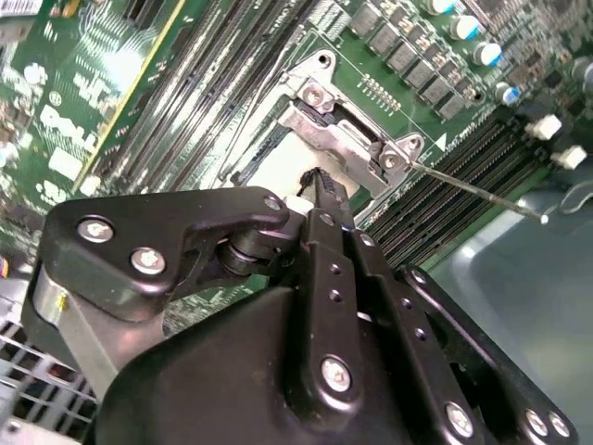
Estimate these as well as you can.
distance camera the surface at [66, 374]
In cm, please. Digits only.
=> 24.2
distance camera the surface at [400, 142]
In cm, please. Digits only.
=> 17.1
distance camera the surface at [22, 56]
In cm, please. Digits only.
=> 15.5
distance camera the surface at [24, 422]
In cm, please. Digits only.
=> 17.2
distance camera the surface at [60, 391]
In cm, please. Digits only.
=> 23.5
distance camera the surface at [591, 222]
In cm, please. Digits only.
=> 15.5
Depth estimate for the surface at [570, 225], please. In cm, please. Digits only.
=> 16.2
